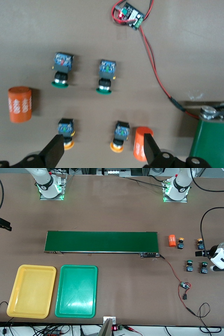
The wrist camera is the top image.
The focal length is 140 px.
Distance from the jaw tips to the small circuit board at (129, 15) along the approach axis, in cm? 13.4 centimeters
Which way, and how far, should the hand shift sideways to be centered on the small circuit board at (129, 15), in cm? Right by 4.5 centimeters
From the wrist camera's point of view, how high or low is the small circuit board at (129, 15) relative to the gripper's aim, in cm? Up by 19.6 centimeters
